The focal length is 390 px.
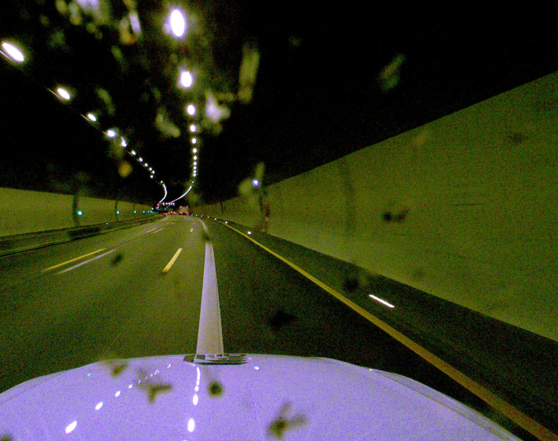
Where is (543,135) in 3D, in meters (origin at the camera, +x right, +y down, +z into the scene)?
(3.04, -1.01, 5.20)

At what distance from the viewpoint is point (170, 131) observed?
2988 centimetres

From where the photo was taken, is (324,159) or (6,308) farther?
(324,159)

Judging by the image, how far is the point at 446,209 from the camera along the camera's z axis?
286 inches

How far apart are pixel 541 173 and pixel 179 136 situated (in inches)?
1155

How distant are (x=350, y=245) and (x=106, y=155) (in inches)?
1144

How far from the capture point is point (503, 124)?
225 inches

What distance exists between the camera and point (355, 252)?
36.3ft

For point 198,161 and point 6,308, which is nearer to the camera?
point 6,308

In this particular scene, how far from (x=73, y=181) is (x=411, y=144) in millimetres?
31972

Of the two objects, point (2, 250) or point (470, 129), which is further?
point (2, 250)

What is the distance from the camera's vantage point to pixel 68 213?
32.9 m

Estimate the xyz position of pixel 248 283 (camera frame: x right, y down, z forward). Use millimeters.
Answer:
(-731, 1323, 8264)

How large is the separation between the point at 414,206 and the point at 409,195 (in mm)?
251

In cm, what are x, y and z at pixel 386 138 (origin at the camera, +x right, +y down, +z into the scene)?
(217, -174, 872)

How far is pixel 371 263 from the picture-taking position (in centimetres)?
996

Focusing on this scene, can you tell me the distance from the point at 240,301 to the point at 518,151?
444 centimetres

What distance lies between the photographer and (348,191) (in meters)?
11.8

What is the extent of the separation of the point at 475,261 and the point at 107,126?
25776 millimetres

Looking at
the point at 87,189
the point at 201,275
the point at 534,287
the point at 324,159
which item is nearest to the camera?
the point at 534,287

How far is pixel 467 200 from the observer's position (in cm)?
674

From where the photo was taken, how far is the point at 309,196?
15.9m

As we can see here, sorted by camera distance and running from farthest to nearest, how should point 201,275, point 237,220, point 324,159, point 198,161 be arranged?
point 237,220 → point 198,161 → point 324,159 → point 201,275
